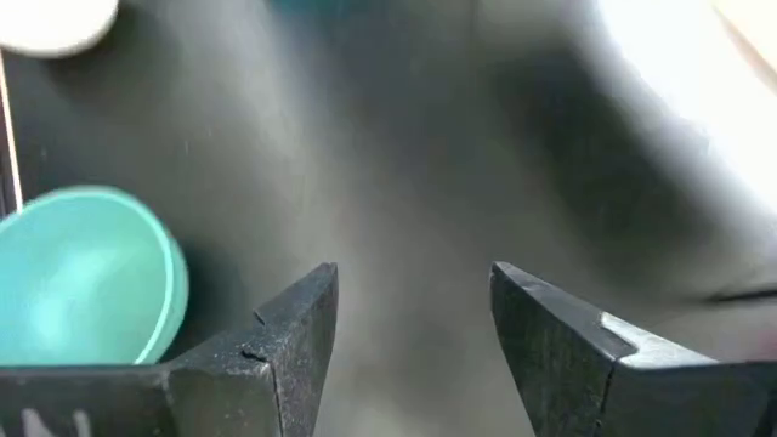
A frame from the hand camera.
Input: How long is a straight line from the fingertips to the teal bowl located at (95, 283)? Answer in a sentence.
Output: The Euclidean distance from the gripper fingertips to the teal bowl located at (95, 283) is 33.5 cm.
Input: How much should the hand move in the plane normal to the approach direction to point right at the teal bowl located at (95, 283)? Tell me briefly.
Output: Move 25.4 cm left and 10.8 cm down.
